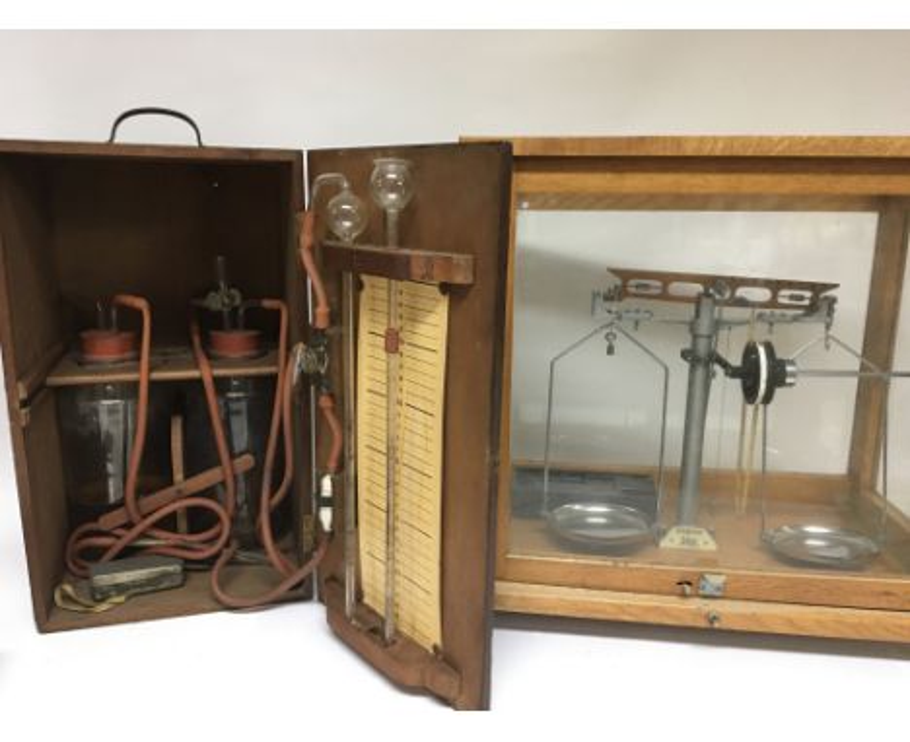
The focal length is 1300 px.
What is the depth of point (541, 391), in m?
1.03
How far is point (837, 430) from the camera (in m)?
1.07
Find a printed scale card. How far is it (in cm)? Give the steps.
Position in the image: (413, 451)
Endpoints: (401, 284), (405, 634)
Size in pixels = sqrt((405 - 401)**2 + (634 - 284)**2) = 350 px
Actual size ~ 24.9 cm
Depth = focal length * actual size / size in pixels = 1300 * 24.9 / 350 = 92.5 cm
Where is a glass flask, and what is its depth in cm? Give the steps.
Position in the image: (240, 441)
Endpoints: (228, 377), (244, 544)
Size in pixels = sqrt((244 - 228)**2 + (544 - 377)**2) = 168 px
Actual size ~ 13.8 cm
Depth = focal length * actual size / size in pixels = 1300 * 13.8 / 168 = 106.8 cm
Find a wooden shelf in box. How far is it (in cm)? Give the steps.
Position in the image: (160, 368)
Endpoints: (47, 377), (277, 364)
Size in pixels = sqrt((277 - 47)**2 + (377 - 364)**2) = 230 px
Actual size ~ 18.3 cm
Depth = focal length * actual size / size in pixels = 1300 * 18.3 / 230 = 103.4 cm
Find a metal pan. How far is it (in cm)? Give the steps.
Position in the image: (821, 546)
Endpoints: (763, 539), (877, 552)
Size in pixels = sqrt((877 - 763)**2 + (552 - 539)**2) = 115 px
Actual size ~ 9.1 cm
Depth = focal length * actual size / size in pixels = 1300 * 9.1 / 115 = 102.9 cm
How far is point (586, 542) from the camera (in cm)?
101.2
